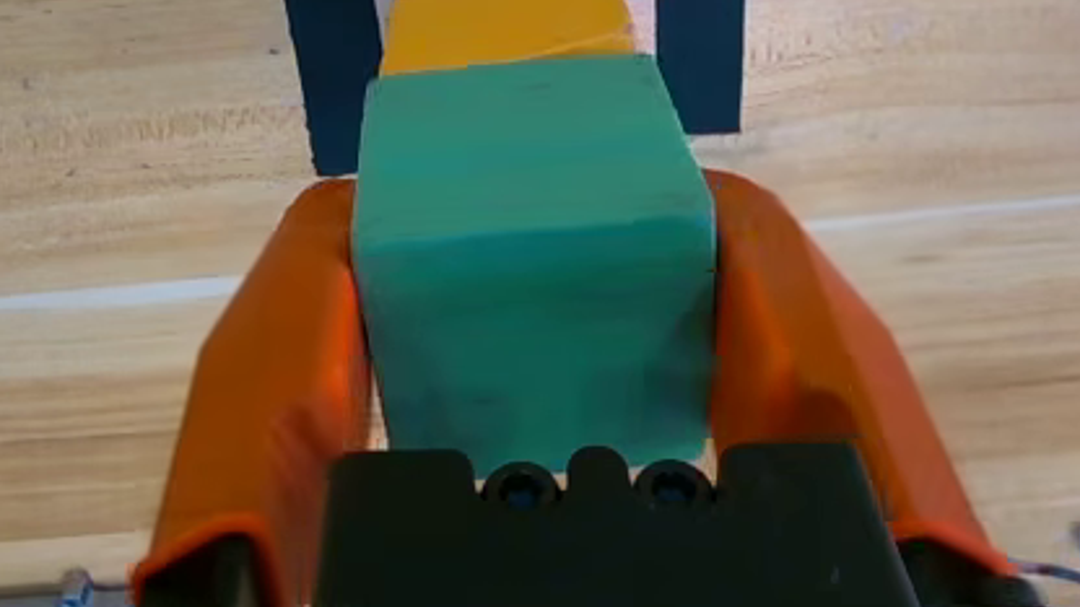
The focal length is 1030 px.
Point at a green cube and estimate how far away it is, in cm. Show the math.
Location: (533, 224)
Opposite edges: (357, 276), (715, 253)
Size in pixels = √((715 − 357)² + (276 − 253)²) = 359 px
Physical size ≈ 3.9 cm
Distance = focal length × physical size / size in pixels = 1030 × 3.9 / 359 = 11.2 cm
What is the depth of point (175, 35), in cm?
23.0
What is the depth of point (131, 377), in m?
0.280
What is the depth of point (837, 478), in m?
0.077
